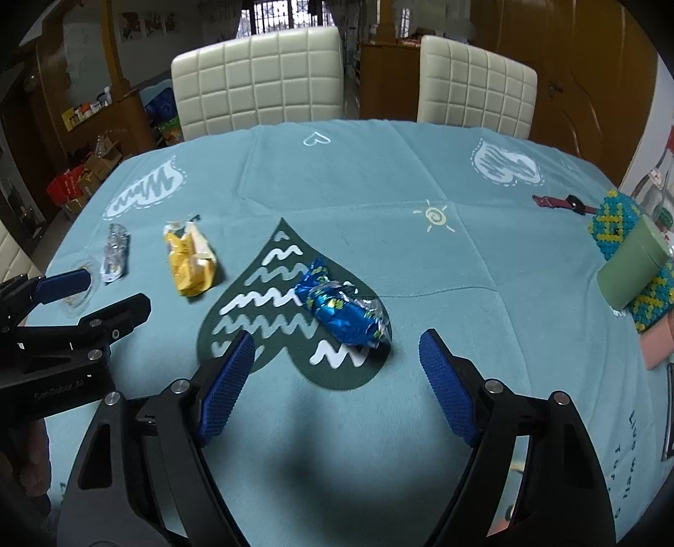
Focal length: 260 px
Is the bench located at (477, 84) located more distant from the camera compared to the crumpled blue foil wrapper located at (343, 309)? yes
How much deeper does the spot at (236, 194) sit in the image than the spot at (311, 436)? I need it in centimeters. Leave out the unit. 15.2
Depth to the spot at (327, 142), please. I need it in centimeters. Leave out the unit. 36.9
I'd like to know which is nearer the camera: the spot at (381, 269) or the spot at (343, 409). spot at (343, 409)
